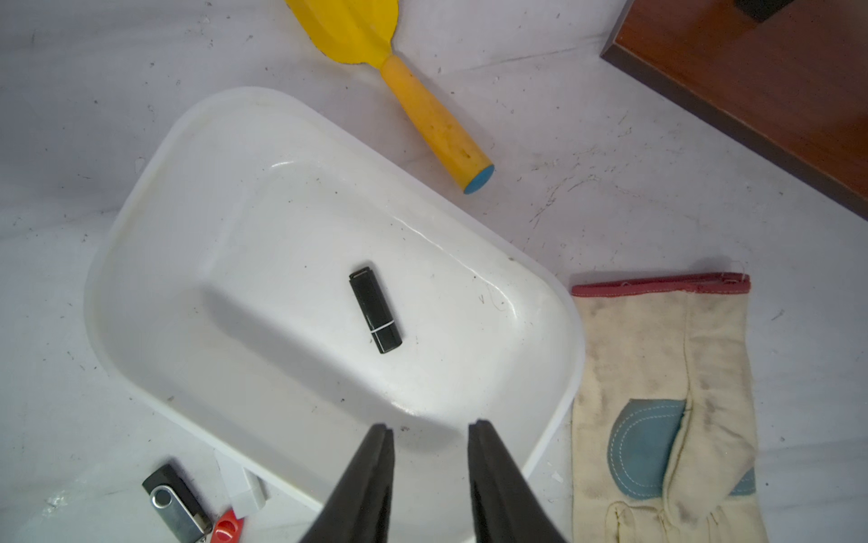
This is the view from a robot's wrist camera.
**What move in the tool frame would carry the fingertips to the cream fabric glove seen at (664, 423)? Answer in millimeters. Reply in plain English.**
In gripper coordinates, the offset from the fingertips to the cream fabric glove seen at (664, 423) is 171 mm to the right, 107 mm down and 90 mm forward.

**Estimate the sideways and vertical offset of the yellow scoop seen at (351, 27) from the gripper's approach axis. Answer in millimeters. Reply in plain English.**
Aligning the claw with the yellow scoop seen at (351, 27) in gripper coordinates takes 57 mm to the left and 132 mm up.

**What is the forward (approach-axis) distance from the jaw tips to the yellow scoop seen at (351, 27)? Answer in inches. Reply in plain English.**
Along the tool axis, the yellow scoop seen at (351, 27) sits beyond the tool tip by 7.6 in.

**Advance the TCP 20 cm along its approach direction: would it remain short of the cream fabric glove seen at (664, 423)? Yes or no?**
no

